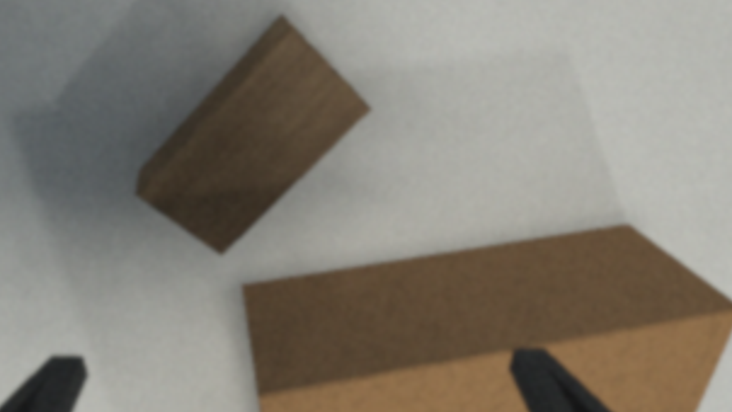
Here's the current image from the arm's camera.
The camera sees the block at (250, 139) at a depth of 0.143 meters.
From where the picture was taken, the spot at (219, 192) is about 0.147 meters away.
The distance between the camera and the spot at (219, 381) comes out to 0.200 meters.
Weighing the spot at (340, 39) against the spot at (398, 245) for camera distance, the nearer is the spot at (340, 39).
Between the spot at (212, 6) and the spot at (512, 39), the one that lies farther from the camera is the spot at (512, 39).
